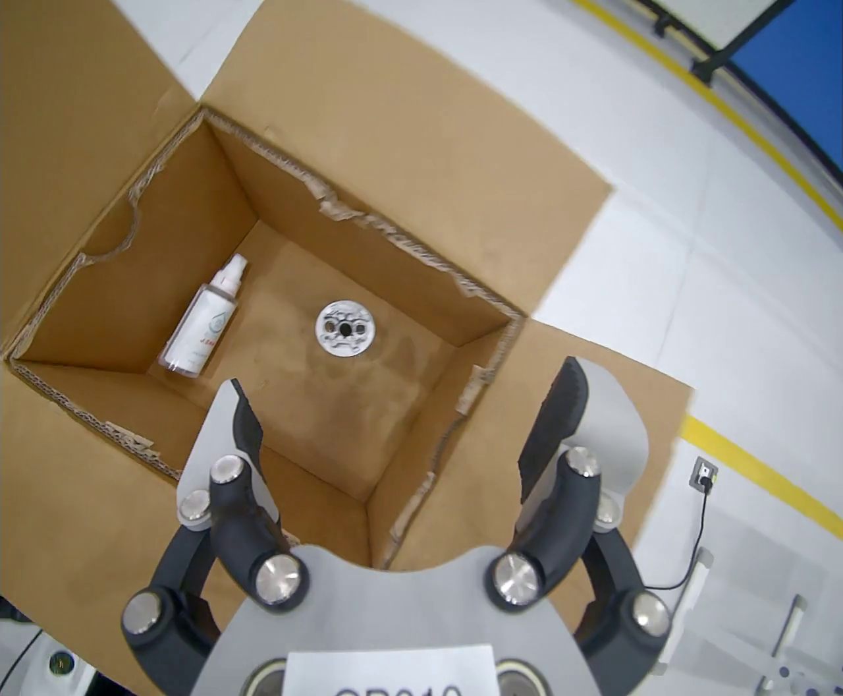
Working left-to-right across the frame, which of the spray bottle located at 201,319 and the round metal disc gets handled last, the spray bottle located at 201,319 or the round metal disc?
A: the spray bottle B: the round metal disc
B
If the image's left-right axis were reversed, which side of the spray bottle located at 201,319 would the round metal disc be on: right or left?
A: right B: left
B
